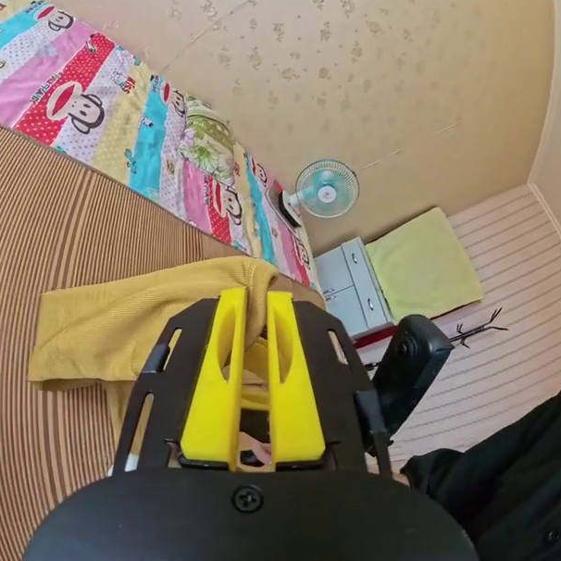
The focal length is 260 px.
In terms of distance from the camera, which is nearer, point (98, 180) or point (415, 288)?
point (98, 180)

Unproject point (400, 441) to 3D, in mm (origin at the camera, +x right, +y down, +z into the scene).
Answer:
(1180, 1503, 2069)

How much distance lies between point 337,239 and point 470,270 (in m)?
1.194

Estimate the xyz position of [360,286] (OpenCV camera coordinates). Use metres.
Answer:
(0.675, 0.045, 2.149)

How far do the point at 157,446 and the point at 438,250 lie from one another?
243.6 centimetres

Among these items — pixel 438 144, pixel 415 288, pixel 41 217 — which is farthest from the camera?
pixel 415 288

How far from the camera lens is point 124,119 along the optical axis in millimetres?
587

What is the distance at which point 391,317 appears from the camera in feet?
6.670

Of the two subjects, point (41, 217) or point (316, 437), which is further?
point (41, 217)

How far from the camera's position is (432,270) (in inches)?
79.44

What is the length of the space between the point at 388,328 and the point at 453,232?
1.015 metres

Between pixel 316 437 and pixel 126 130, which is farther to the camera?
pixel 126 130

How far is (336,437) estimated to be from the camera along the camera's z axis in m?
0.063

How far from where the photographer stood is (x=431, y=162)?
1.637m

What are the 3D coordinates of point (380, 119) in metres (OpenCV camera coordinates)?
(0.582, -0.915, 1.284)

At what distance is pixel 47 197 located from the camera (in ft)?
1.122

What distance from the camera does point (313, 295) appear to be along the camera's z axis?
1.309m

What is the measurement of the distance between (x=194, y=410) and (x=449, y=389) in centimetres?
263.3

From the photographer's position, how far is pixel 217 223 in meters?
0.835

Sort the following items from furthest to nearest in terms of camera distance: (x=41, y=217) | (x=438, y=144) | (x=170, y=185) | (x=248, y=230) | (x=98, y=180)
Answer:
(x=438, y=144) → (x=248, y=230) → (x=170, y=185) → (x=98, y=180) → (x=41, y=217)

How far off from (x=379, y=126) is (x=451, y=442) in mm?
2604

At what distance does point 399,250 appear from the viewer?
2.198m

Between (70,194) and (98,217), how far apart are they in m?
0.074
